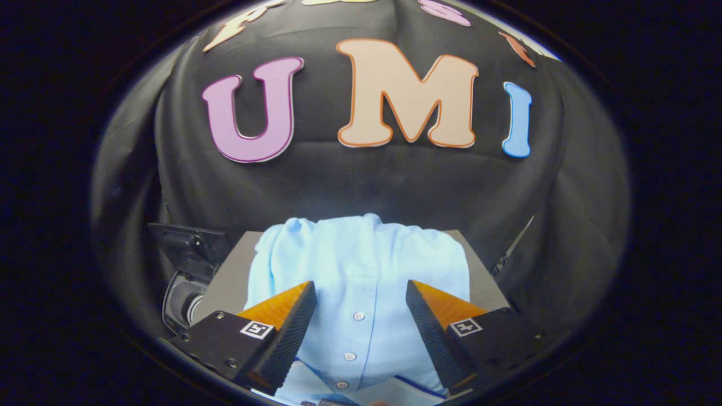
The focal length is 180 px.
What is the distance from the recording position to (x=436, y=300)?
107 millimetres

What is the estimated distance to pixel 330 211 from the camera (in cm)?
45.8

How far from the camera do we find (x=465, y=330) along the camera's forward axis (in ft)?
0.19

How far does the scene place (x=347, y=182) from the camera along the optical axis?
0.42 meters

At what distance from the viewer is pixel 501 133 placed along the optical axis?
352 millimetres

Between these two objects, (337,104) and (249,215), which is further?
(249,215)

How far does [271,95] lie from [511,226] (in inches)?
35.00

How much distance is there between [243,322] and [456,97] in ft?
1.67

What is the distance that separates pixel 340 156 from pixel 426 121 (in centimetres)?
20.7

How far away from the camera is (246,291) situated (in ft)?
0.57

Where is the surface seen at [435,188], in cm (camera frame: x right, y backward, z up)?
(17.4, -43.2, 6.4)

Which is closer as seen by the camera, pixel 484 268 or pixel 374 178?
pixel 484 268

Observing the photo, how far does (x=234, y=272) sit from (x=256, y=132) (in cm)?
34.5

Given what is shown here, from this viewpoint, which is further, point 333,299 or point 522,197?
point 522,197

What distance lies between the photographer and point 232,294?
0.17m

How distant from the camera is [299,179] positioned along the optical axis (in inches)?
16.25

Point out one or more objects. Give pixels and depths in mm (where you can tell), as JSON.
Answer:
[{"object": "open lid", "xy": [189, 242]}, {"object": "light blue button-up shirt", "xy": [361, 265]}, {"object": "black cloth wall", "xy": [361, 180], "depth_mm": 417}]

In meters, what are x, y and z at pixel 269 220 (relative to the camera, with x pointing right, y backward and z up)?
(-0.268, -0.470, -0.033)
